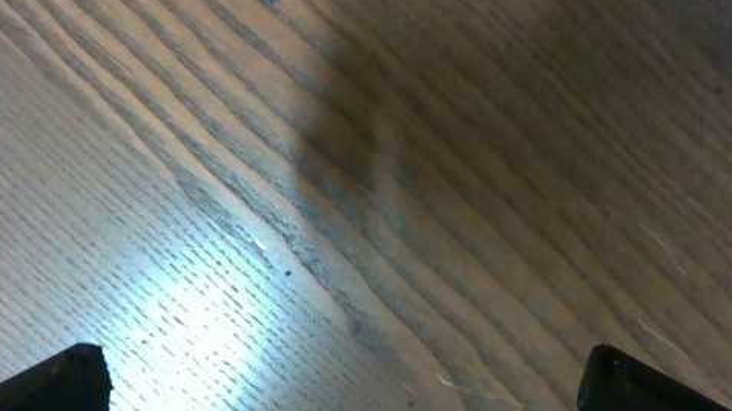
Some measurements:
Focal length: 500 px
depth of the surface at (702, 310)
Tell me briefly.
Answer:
From the lens, the surface at (702, 310) is about 17.6 cm away.
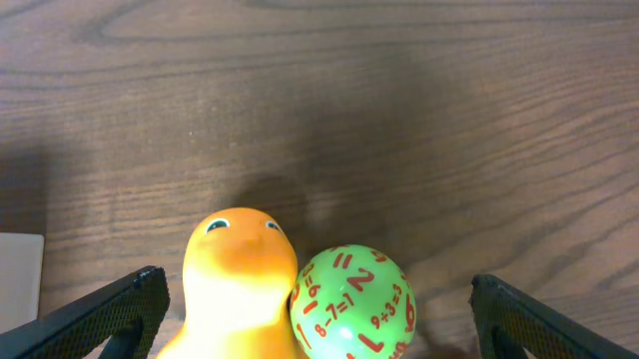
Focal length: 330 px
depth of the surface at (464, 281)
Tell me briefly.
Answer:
From the lens, the surface at (464, 281) is about 20.9 cm away.
